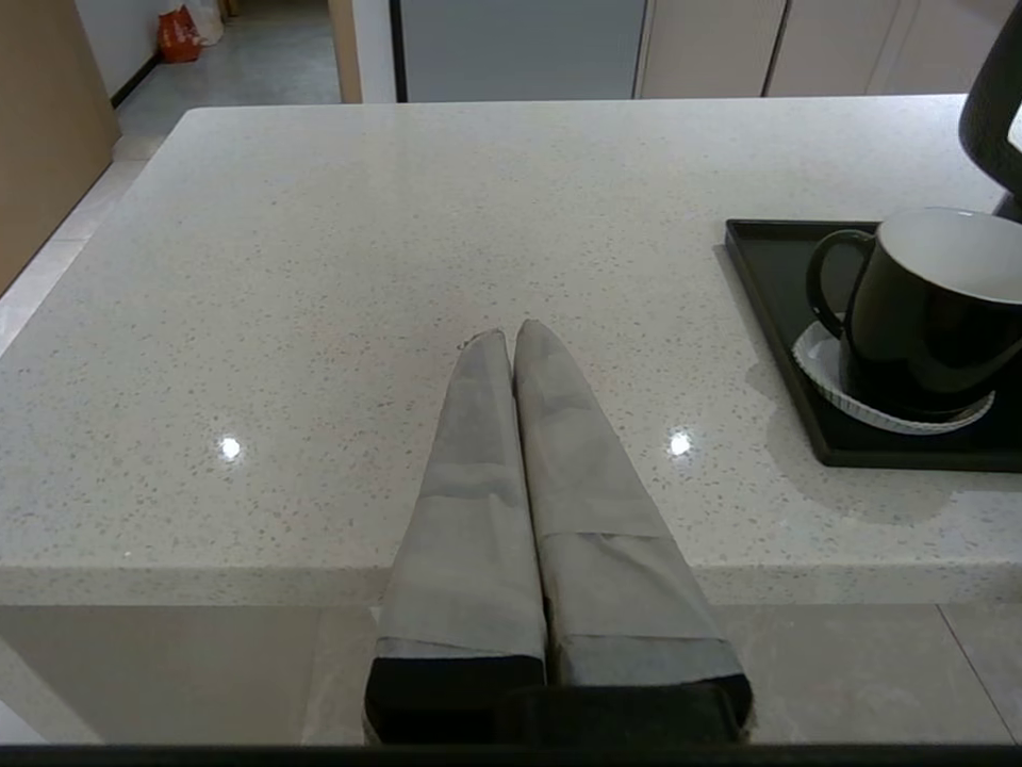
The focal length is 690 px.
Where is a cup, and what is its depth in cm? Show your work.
Pixel: (978, 251)
Edge pixels: (842, 385), (995, 217)
Size in pixels = √((995 − 842)² + (385 − 217)²) = 227 px
Physical size ≈ 11.8 cm
Distance from the camera = focal length × physical size ÷ size in pixels = 690 × 11.8 ÷ 227 = 35.9 cm
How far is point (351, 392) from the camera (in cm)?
43.1
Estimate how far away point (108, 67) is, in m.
3.110
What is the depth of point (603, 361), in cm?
45.0
